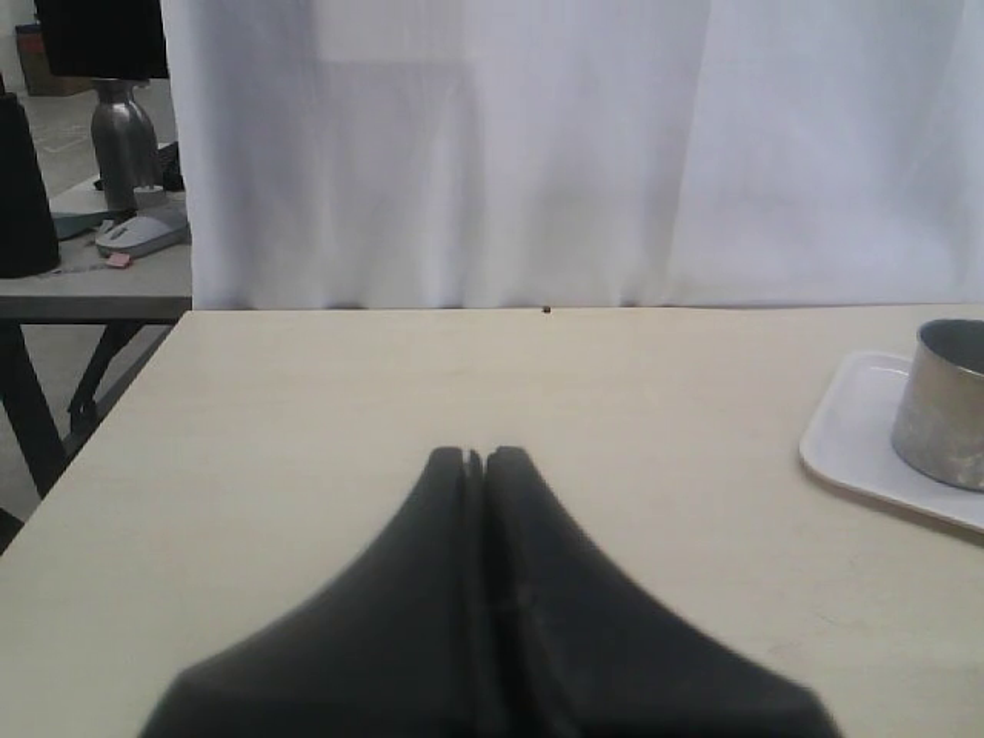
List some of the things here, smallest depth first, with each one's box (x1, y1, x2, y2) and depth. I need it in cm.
- metal cup: [892, 320, 984, 490], 45.6 cm
- white tray: [800, 352, 984, 532], 49.8 cm
- white curtain: [163, 0, 984, 308], 61.0 cm
- black monitor: [35, 0, 168, 80], 73.3 cm
- computer mouse: [95, 203, 191, 258], 81.0 cm
- silver metal bottle: [91, 80, 161, 211], 89.7 cm

